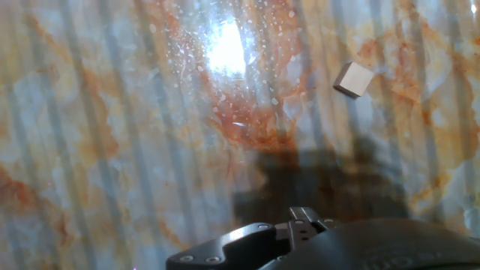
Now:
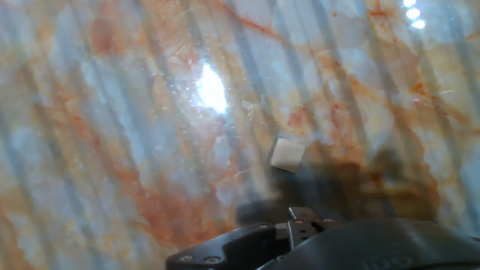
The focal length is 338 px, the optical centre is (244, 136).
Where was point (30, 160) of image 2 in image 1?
[124, 49]
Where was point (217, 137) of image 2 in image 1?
[292, 56]
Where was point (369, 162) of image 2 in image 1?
[423, 100]
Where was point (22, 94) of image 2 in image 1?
out of view
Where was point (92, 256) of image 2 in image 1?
[167, 143]
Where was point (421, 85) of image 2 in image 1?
out of view
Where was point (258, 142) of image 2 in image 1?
[328, 66]
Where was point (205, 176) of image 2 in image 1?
[275, 90]
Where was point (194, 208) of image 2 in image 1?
[261, 117]
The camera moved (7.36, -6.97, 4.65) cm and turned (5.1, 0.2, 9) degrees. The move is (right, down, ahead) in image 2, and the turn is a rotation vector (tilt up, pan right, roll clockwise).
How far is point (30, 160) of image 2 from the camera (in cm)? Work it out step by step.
In image 1: (124, 49)
Lens distortion: small
Without the rotation = (124, 49) rotated by (-5.1, -0.2, -9) degrees = (115, 100)
Parallax in x = 115 − 30 = 85 px
Pixels from centre = 115 − 244 = -129 px
Depth = (focal length × move right − pixels from centre × move ahead) / parallax = (338 × 7.36 − (-129) × 4.65) / 85 = (2487.68 − (-599.85)) / 85 = 3087.53 / 85 = 36.3 cm
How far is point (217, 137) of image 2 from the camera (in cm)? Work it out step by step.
In image 1: (292, 56)
Lens distortion: small
Without the rotation = (292, 56) rotated by (-5.1, -0.2, -9) degrees = (279, 81)
Parallax in x = 279 − 217 = 62 px
Pixels from centre = 279 − 244 = 35 px
Depth = (focal length × move right − pixels from centre × move ahead) / parallax = (338 × 7.36 − 35 × 4.65) / 62 = (2487.68 − 162.75) / 62 = 2324.93 / 62 = 37.5 cm
